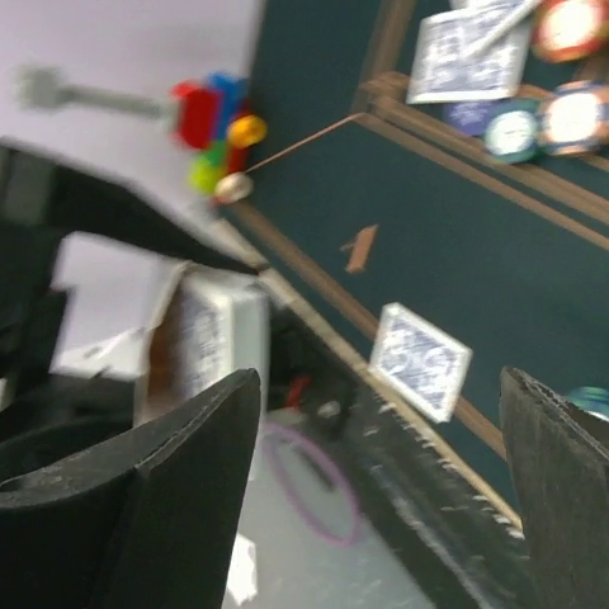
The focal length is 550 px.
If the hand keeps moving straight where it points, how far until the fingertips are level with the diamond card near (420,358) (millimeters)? about 190 mm
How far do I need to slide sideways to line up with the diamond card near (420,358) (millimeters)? 34 mm right
